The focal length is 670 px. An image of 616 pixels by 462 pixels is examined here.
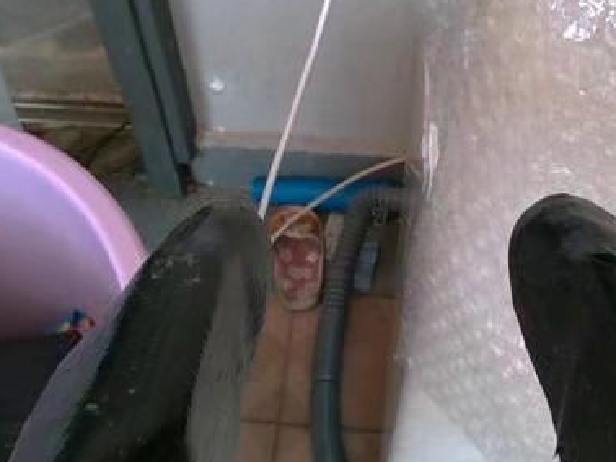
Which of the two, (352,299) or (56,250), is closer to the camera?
(56,250)

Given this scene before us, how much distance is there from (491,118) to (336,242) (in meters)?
0.732

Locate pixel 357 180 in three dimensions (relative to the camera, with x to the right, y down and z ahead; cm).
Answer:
(7.5, -7.4, 97.1)

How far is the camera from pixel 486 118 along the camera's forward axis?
0.204 metres

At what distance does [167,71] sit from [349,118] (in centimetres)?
25.6

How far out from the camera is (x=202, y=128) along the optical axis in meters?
0.957

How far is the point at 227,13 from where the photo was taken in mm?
820

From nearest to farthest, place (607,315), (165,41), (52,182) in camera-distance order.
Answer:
1. (607,315)
2. (52,182)
3. (165,41)

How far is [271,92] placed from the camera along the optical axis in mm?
904

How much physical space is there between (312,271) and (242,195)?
182 millimetres

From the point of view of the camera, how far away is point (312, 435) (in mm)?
812

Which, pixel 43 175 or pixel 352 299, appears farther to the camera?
pixel 352 299

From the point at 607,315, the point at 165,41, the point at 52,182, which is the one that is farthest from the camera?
the point at 165,41

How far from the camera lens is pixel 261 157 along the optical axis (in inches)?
38.11

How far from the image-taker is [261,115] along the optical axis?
0.933 metres

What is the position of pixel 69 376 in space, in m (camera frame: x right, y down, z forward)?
(-0.023, 0.014, 0.066)

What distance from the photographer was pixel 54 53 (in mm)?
1175

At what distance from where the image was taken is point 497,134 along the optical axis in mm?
202

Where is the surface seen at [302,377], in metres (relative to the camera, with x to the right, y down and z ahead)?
(-0.005, 0.189, 0.868)

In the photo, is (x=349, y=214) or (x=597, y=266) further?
(x=349, y=214)

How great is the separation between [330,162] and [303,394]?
0.330 m

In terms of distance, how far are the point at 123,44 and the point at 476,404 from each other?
67.9 centimetres

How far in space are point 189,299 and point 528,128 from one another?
146 millimetres
